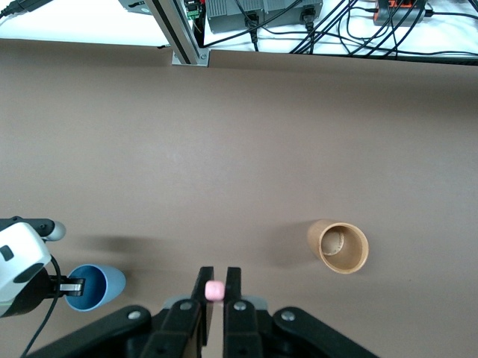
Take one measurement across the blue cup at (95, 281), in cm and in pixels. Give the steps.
Actual size ≈ 8.3 cm
Endpoints: (95, 265), (95, 308)
Apparent size = 308 - 265 = 43 px
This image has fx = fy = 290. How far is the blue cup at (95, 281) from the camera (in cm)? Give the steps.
Depth = focal length * actual size / apparent size = 290 * 8.3 / 43 = 56.0 cm
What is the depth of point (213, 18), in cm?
60.8
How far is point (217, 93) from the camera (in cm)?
62.9
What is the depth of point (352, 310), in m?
0.576
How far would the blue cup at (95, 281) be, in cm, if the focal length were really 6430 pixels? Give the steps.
Depth = focal length * actual size / apparent size = 6430 * 8.3 / 43 = 1241.1 cm
